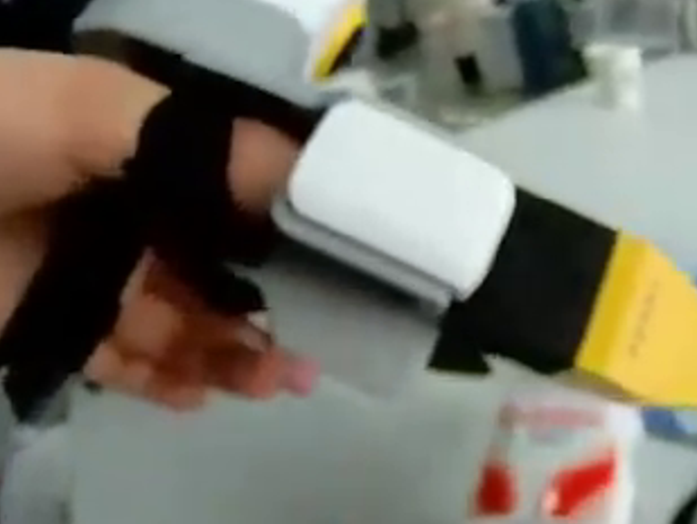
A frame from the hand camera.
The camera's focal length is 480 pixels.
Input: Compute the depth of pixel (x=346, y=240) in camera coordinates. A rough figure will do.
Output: About 7 centimetres.
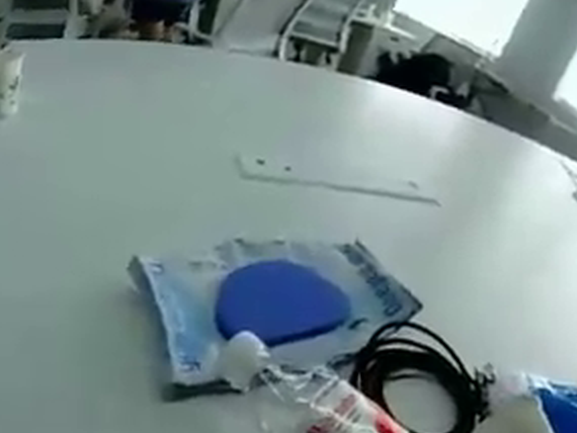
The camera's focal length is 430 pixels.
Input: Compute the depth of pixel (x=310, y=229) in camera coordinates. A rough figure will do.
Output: About 44 centimetres.
